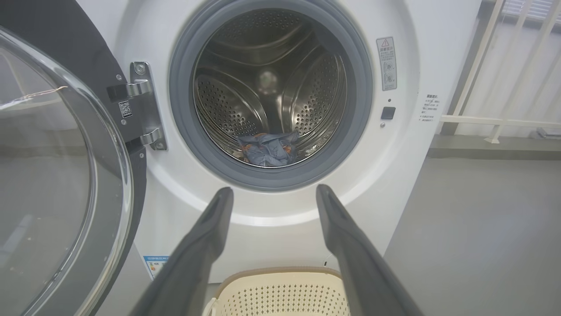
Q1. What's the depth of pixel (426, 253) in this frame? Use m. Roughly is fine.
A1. That's 0.68 m.

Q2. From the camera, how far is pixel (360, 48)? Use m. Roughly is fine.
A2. Close to 0.32 m.

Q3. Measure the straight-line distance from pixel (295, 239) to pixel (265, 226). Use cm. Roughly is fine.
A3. roughly 8 cm

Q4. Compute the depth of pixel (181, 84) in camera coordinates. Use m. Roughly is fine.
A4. It's roughly 0.32 m from the lens.

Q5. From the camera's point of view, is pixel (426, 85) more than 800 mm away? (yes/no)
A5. No.

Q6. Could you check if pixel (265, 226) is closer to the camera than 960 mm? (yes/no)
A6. Yes.

